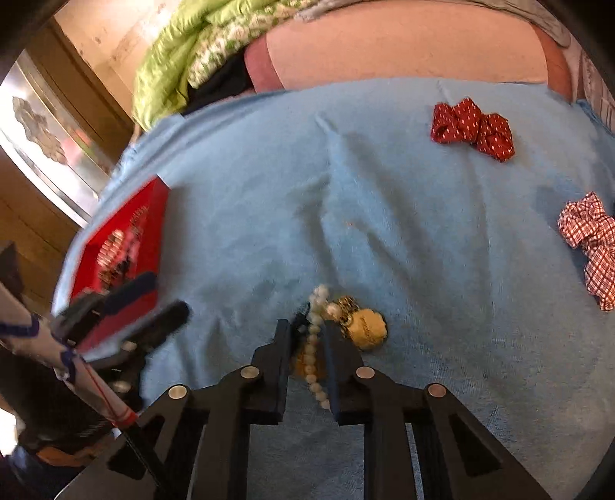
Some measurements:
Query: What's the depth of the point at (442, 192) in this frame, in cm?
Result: Roughly 15.7 centimetres from the viewpoint.
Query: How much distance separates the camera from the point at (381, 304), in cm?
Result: Its depth is about 13.3 centimetres.
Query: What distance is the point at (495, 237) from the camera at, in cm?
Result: About 12.4 centimetres from the camera.
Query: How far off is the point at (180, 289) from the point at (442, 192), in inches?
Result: 9.7 inches or so.
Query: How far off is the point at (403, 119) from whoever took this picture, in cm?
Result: Estimated at 22.1 centimetres.
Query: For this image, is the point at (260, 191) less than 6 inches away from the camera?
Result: No
